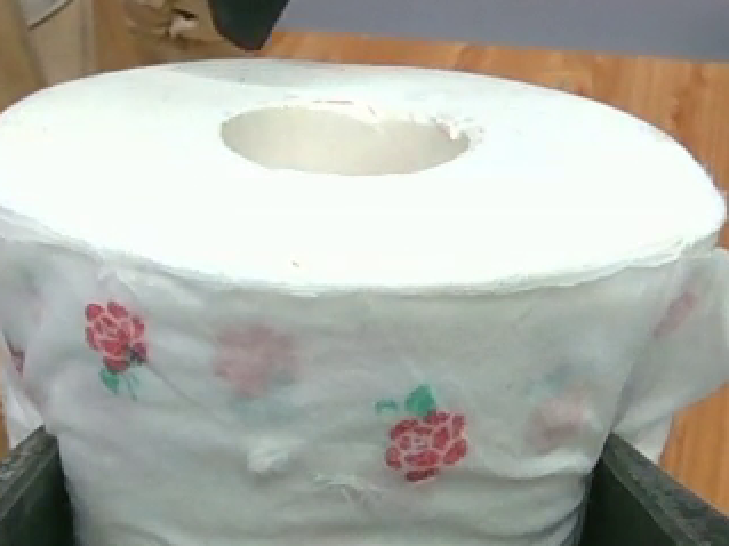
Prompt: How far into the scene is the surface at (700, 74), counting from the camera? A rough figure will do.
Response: Approximately 76 cm.

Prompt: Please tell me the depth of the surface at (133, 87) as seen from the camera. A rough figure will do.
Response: Approximately 16 cm.

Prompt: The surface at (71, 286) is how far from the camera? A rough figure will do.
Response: Approximately 11 cm.

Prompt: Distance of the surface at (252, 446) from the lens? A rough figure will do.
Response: Approximately 11 cm.

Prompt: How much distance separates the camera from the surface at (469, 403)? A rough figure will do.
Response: Approximately 11 cm.

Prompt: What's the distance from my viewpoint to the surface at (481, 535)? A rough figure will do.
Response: Approximately 12 cm.

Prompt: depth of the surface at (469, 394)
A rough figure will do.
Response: Approximately 11 cm.

